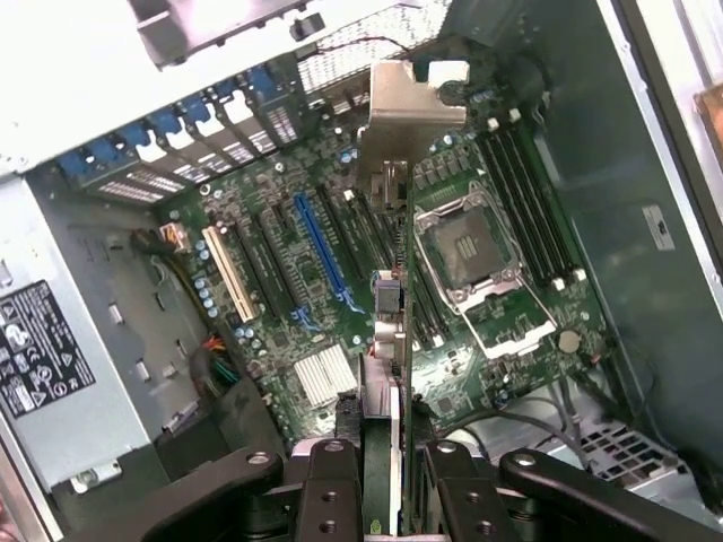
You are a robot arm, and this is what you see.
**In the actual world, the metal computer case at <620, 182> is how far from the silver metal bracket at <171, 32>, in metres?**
0.372 m

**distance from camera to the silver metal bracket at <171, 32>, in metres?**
0.372 m

